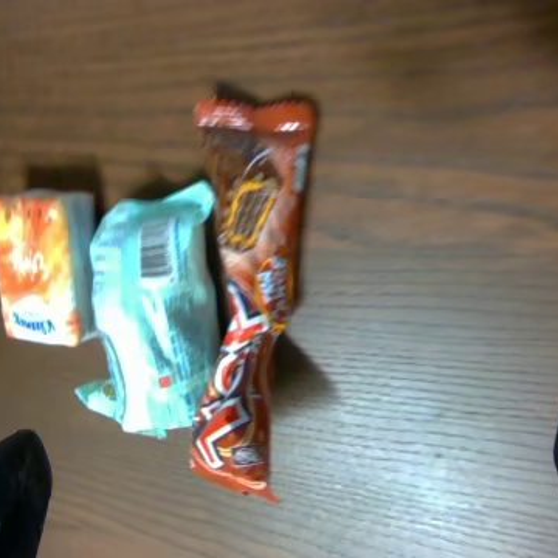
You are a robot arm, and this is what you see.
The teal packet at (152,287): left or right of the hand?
Going by the photo, left.
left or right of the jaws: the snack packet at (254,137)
That's left.
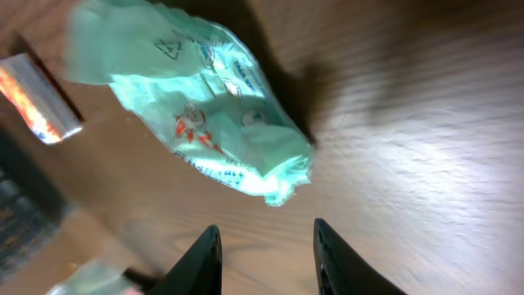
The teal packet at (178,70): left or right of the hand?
Going by the photo, left.
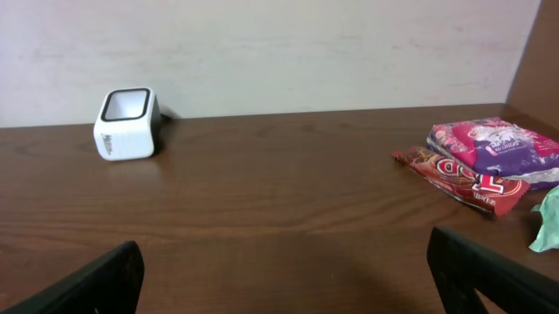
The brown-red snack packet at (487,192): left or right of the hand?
Going by the photo, right.
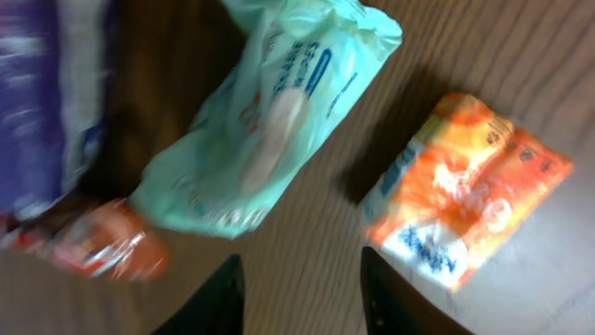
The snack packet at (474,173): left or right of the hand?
Going by the photo, right.
